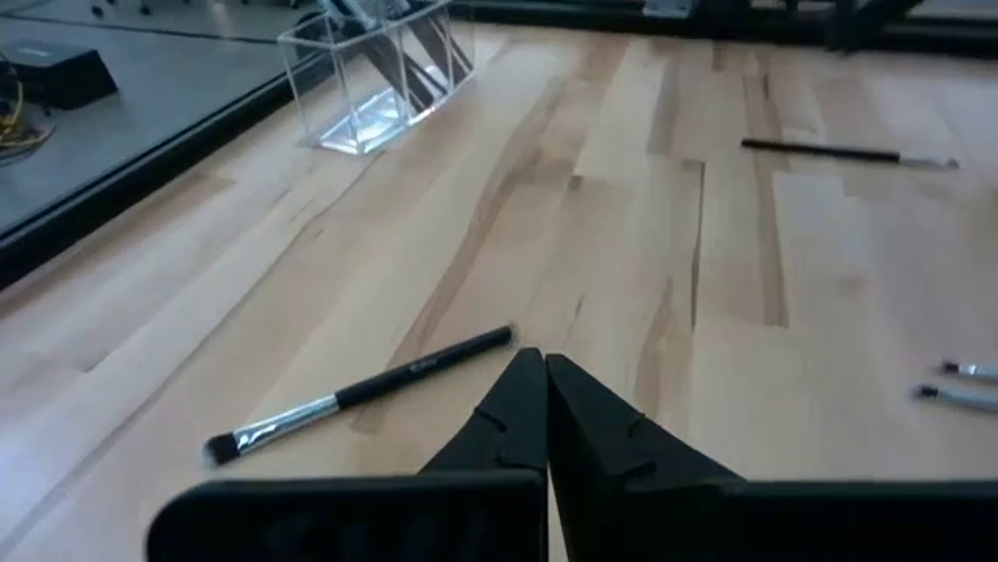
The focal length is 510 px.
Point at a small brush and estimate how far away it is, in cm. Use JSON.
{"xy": [226, 445], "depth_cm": 19.7}
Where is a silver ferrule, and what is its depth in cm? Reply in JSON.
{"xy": [261, 431], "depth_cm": 20.3}
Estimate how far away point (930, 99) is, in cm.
42.6
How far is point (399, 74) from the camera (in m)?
0.396
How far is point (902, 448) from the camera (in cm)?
19.5
